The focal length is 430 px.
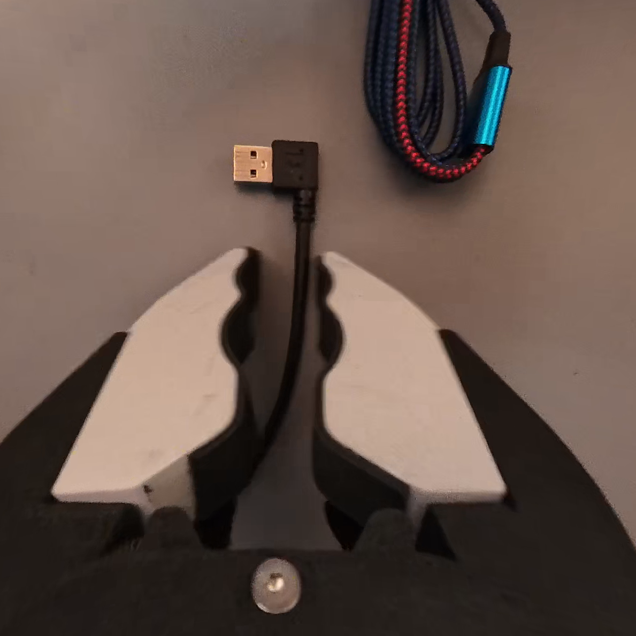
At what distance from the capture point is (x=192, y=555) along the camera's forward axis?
0.05 m

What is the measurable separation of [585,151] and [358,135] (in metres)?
0.08

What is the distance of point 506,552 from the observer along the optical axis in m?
0.06

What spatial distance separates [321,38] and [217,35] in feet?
0.11

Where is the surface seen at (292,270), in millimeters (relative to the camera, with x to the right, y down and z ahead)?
(-9, -17, 146)

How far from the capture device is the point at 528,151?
0.15 metres

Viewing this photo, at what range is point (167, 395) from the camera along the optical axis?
79 mm

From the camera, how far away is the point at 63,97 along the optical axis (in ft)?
0.43

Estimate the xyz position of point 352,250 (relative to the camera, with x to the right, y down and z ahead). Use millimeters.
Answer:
(11, -24, 148)

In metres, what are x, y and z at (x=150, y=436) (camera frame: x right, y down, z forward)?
(-0.028, 0.019, 0.071)

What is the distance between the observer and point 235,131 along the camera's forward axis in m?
0.14

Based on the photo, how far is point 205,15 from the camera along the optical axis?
0.437 feet

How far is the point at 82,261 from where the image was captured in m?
0.14

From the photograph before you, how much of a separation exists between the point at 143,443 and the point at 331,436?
0.101ft

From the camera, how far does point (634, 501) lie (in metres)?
0.17
